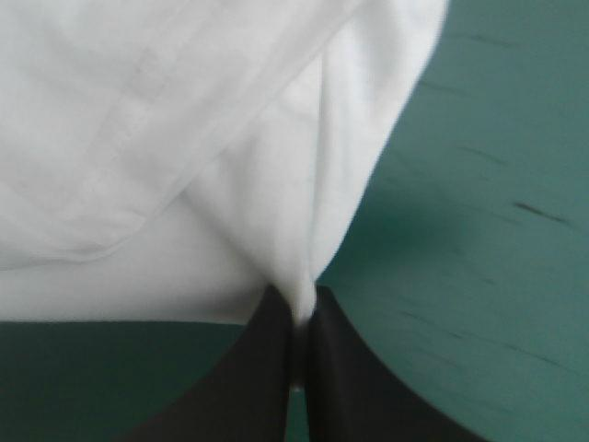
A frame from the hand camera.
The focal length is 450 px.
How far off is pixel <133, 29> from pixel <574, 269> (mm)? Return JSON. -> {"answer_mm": 138}
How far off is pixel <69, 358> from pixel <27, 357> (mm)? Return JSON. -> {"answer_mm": 13}
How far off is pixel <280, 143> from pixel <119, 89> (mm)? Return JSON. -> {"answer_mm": 43}
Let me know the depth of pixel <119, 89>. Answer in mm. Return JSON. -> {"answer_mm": 117}
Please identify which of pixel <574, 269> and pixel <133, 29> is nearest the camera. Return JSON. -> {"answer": "pixel <133, 29>"}
